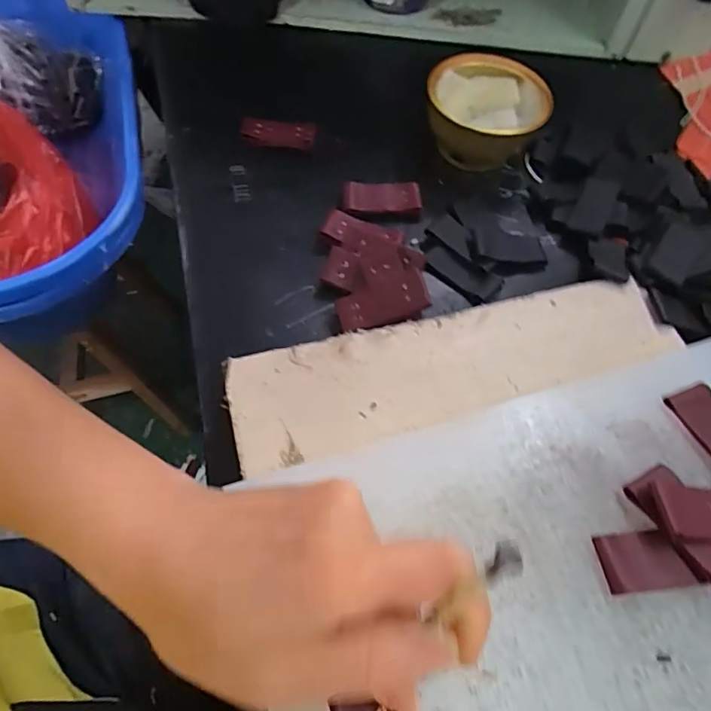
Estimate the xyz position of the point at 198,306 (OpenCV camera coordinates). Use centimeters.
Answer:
(-11.3, -3.5, 36.7)

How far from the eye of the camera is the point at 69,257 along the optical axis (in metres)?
0.404

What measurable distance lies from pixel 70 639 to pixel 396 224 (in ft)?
1.189

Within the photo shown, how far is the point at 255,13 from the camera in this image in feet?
1.795

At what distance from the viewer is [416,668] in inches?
6.24

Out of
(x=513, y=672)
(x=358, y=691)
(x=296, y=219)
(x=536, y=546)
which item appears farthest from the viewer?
(x=296, y=219)

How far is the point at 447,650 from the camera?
0.525ft

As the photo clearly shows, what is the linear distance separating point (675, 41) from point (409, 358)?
49.8 cm

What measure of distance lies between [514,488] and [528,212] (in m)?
0.263

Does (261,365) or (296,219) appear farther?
(296,219)

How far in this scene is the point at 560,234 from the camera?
16.65 inches

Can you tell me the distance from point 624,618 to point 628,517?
0.048 metres

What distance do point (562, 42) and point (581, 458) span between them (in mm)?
517

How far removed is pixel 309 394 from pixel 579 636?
7.19 inches

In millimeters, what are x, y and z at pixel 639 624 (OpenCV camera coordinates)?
(130, 123, 233)

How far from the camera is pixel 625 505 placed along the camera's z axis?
0.860 ft

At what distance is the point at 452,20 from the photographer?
566 mm

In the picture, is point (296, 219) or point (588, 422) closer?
point (588, 422)

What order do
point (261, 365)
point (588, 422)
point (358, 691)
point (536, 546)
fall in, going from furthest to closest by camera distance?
point (261, 365), point (588, 422), point (536, 546), point (358, 691)

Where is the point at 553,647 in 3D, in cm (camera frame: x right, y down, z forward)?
(8.8, 13.0, 22.7)

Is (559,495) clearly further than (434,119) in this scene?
No

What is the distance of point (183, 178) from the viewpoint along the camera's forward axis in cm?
43.5

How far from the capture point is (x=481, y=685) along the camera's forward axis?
218mm
